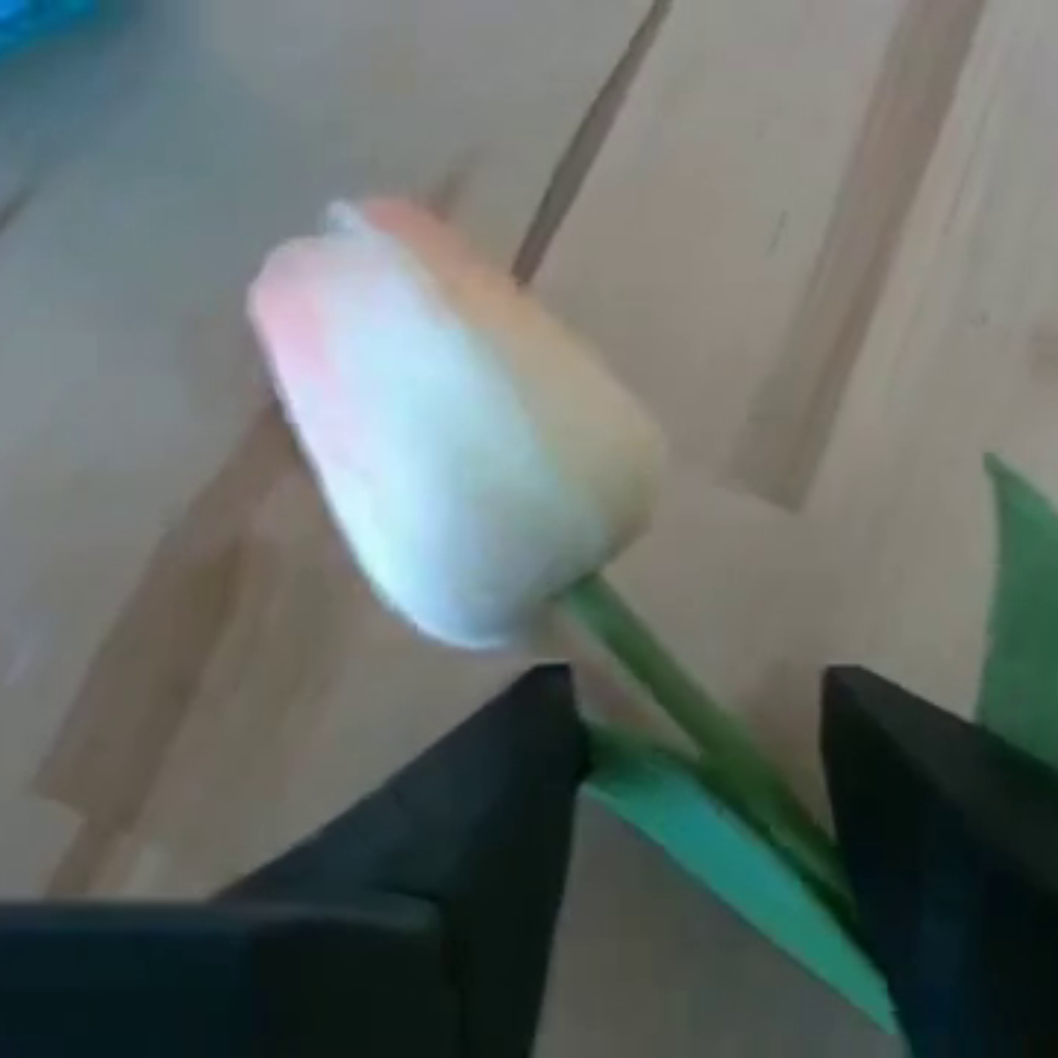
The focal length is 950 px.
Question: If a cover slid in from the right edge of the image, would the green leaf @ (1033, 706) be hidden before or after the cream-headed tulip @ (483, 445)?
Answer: before

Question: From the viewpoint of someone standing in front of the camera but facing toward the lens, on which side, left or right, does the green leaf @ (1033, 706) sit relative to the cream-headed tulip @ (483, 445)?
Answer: left

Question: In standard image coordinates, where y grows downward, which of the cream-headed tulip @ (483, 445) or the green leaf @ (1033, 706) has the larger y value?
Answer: the green leaf

